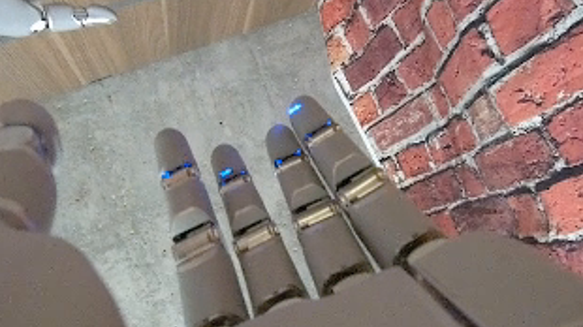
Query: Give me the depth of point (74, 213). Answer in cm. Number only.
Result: 77.4
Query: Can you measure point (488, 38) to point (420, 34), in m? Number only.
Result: 0.228
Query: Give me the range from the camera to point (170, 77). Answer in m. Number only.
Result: 0.857
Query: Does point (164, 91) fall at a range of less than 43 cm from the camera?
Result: no
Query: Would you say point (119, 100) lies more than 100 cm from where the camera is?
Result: no
